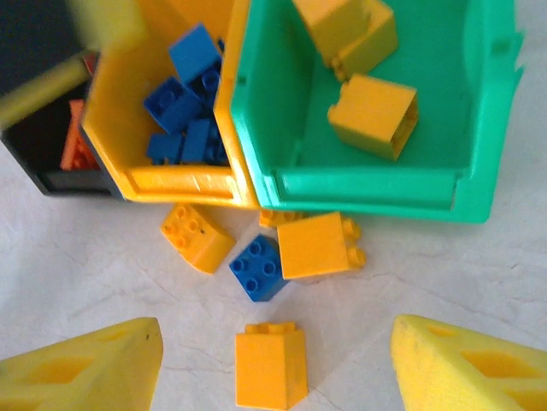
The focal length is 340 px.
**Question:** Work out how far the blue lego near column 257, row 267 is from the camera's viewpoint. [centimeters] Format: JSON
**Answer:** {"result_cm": 21.3}

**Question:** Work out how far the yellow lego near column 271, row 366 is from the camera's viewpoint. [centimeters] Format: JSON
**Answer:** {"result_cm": 18.4}

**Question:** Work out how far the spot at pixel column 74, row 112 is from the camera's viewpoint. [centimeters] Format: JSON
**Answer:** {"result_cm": 30.6}

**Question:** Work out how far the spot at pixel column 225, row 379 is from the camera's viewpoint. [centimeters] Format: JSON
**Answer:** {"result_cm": 22.7}

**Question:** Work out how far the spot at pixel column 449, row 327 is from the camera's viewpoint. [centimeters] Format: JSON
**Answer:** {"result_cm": 8.0}

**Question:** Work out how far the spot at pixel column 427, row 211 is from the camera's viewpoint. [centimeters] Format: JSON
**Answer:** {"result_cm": 16.0}

